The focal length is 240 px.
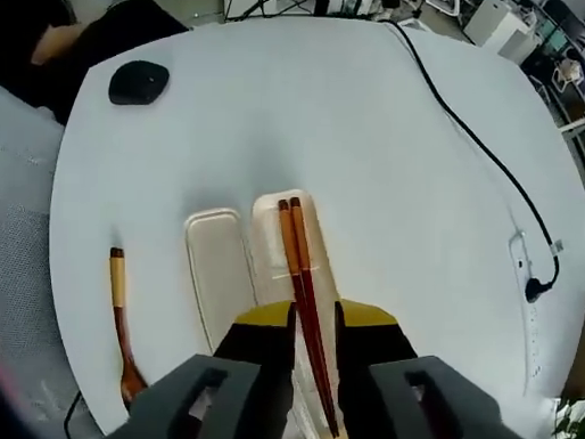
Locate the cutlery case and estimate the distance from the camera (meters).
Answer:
(314,260), 0.191 meters

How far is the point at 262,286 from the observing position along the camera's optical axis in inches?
7.59

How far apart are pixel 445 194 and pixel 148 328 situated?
33.7 cm

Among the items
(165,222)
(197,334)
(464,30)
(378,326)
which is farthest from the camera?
(464,30)

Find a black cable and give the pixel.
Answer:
[485, 148]

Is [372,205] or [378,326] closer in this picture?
[378,326]

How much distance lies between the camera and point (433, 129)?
0.261m

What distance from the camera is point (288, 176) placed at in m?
0.224

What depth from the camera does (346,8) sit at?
1.356m

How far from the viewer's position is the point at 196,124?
0.758 ft

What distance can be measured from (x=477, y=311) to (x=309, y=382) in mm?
200

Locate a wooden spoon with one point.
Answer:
(118, 322)

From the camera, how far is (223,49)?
0.876 feet

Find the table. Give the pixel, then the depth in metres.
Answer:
[310, 112], 0.247 metres

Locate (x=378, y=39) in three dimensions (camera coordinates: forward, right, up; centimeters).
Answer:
(30.8, 14.3, 30.5)

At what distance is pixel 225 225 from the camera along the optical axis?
0.205 meters

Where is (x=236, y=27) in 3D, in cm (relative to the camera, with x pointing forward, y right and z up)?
(28.4, -9.6, 29.5)

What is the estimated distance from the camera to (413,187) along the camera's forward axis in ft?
0.769

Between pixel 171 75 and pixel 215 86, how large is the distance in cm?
7.5

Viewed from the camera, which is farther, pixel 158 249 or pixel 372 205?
pixel 372 205

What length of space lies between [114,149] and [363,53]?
0.367 metres
